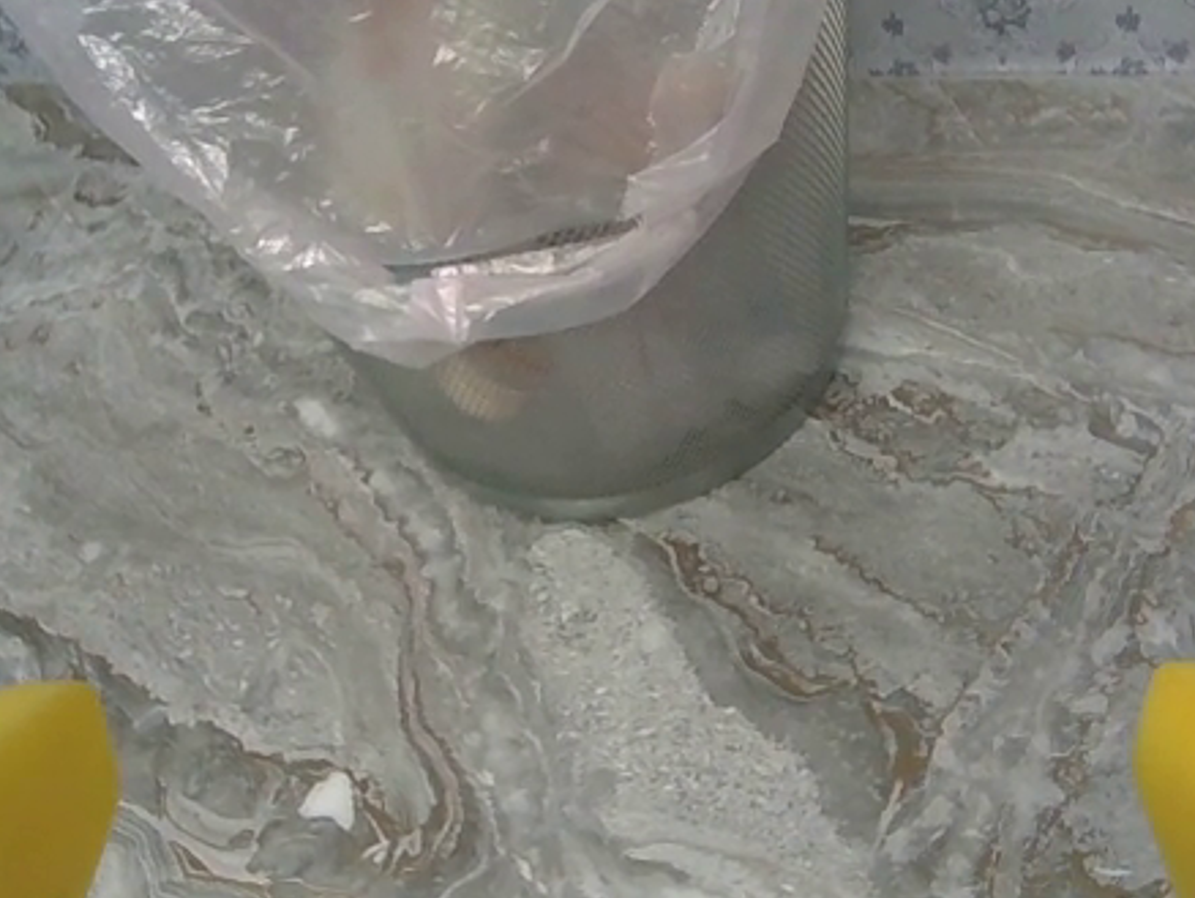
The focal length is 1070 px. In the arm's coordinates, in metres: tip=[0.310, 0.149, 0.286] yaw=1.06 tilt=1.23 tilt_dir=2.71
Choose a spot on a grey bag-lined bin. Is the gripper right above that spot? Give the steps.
Grey bag-lined bin: at (582, 290)
Where the gripper would land: below the picture
Error right in the picture ≈ -0.031 m
Error up in the picture ≈ 0.162 m
Picture right, in the arm's axes = (cos(yaw), sin(yaw)) = (cos(1.06), sin(1.06)) = (0.489, 0.872)
Picture up, in the arm's axes = (-sin(yaw), cos(yaw)) = (-0.872, 0.489)
Move = error right × picture right + error up × picture up = -0.031 × (0.489, 0.872) + 0.162 × (-0.872, 0.489) = (-0.156, 0.052) m
Goal = tip + move = (0.310, 0.149) + (-0.156, 0.052) = (0.154, 0.201) m
Length of the move = √((-0.156)² + 0.052²) = 0.164 m
Lined up (within 0.02 m)? 0.164 ≥ 0.02, so no
